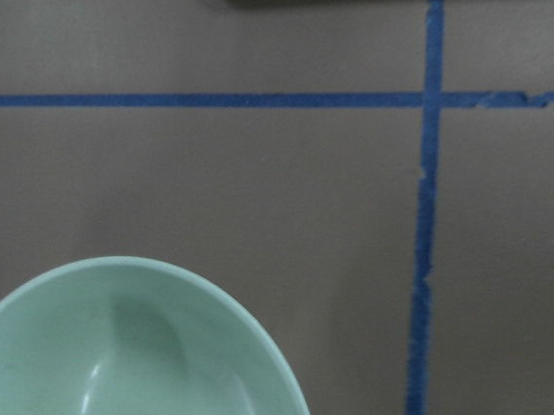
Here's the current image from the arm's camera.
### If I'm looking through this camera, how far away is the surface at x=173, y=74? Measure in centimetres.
roughly 31.2 centimetres

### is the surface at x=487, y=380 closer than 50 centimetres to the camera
yes

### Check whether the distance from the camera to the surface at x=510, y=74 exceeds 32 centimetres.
no

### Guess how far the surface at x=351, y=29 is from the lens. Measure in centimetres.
roughly 28.2 centimetres

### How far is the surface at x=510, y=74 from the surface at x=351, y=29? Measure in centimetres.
roughly 9.6 centimetres

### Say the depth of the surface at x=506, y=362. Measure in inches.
roughly 8.9 inches

